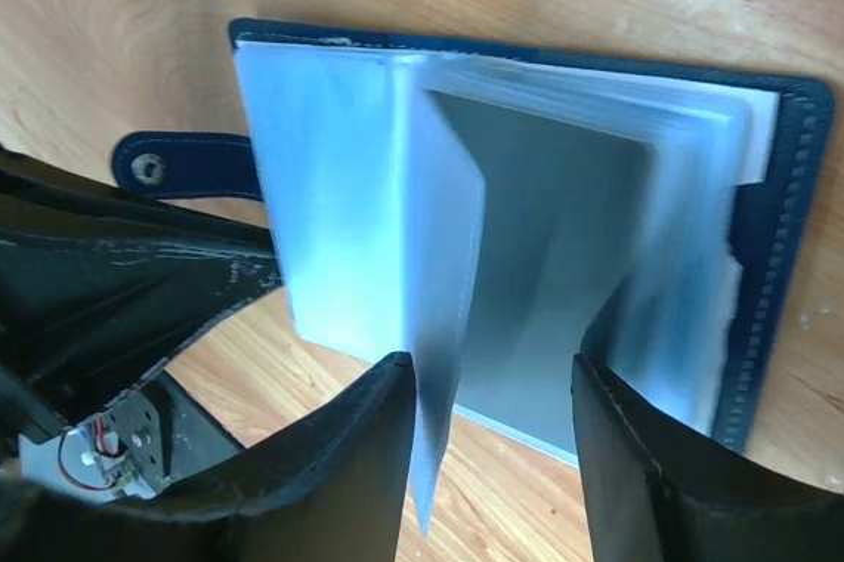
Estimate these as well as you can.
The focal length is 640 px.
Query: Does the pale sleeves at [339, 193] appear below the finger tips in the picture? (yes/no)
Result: No.
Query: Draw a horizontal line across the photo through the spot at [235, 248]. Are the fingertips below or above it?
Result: The fingertips appear below the spot at [235, 248] in the photo.
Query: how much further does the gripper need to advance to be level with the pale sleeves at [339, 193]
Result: I'd say 0.051 m.
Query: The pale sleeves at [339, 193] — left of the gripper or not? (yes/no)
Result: Yes.
